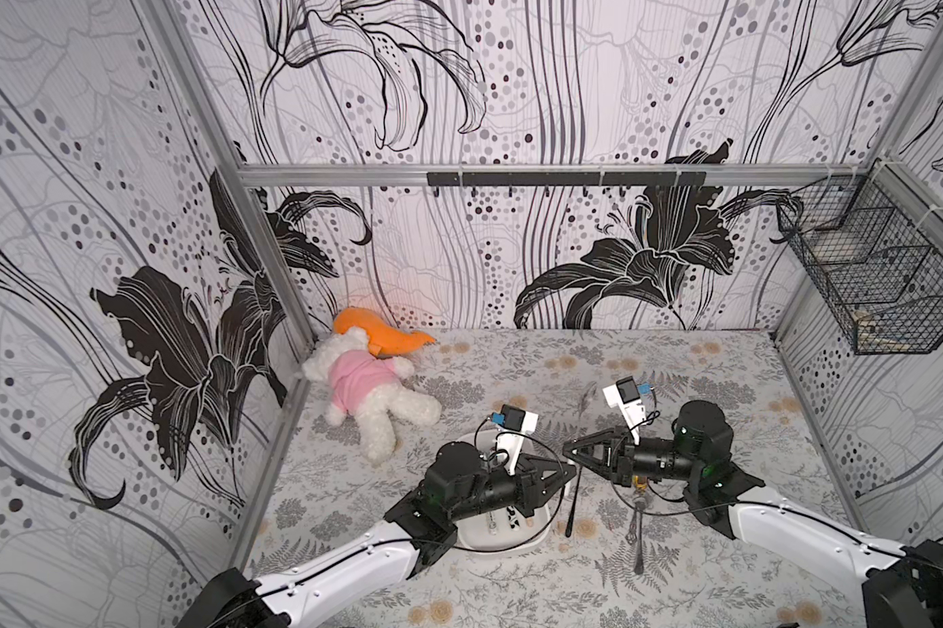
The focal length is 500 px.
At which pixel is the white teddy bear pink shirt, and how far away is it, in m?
(367, 385), 1.030 m
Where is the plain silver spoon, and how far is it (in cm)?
(641, 501), 94.9 cm
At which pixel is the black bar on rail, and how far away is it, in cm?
(446, 180), 93.7 cm
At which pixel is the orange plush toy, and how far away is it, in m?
(385, 341), 1.160 m
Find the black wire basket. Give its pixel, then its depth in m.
(882, 262), 0.908 m
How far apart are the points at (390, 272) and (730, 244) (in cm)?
76.0
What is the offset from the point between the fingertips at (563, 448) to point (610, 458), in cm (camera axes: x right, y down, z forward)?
6.3, 0.9, -3.9
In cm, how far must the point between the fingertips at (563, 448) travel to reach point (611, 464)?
7.8
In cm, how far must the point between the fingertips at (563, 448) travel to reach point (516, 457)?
9.1
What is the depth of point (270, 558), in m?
0.891
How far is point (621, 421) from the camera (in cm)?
107.1
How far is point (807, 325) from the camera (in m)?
1.182
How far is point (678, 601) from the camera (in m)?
0.836
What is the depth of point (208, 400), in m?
0.880
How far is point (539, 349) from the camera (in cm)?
121.6
